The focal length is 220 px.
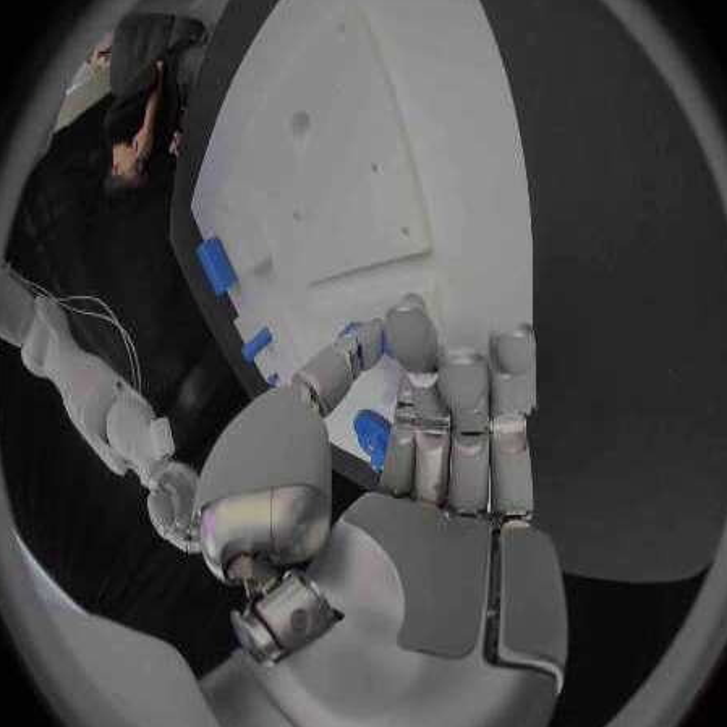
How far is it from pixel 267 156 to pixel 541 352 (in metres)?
0.22

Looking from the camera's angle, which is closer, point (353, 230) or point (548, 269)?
point (548, 269)

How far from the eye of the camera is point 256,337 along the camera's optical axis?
248mm

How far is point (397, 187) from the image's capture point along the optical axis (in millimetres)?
96

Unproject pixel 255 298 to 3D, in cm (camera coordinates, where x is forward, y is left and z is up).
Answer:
(26.7, 14.5, 6.9)

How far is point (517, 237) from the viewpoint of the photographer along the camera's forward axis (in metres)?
0.08

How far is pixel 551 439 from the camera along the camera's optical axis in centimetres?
12.4

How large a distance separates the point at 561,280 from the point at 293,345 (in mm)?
258

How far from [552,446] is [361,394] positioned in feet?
0.60

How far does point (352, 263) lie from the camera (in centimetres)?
13.9

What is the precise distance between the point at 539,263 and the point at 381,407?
169 millimetres

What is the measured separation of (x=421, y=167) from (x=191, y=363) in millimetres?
851

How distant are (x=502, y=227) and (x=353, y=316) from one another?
0.11m

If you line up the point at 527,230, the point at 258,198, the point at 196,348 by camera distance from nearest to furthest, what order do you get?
1. the point at 527,230
2. the point at 258,198
3. the point at 196,348

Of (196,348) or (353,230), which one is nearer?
(353,230)

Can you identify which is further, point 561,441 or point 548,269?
point 561,441

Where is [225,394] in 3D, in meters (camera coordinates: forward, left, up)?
(0.766, 0.547, -0.094)

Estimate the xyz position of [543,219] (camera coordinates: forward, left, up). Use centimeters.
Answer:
(7.3, -8.4, 5.6)

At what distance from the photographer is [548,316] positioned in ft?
0.30

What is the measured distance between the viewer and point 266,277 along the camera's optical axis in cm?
22.5

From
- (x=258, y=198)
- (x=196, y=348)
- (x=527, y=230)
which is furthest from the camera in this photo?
(x=196, y=348)

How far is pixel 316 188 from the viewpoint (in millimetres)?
123

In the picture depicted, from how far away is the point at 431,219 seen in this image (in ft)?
0.34
